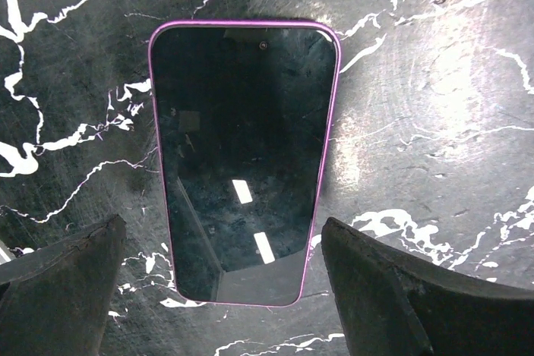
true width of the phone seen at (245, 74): 71 mm
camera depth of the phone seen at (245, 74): 126 mm
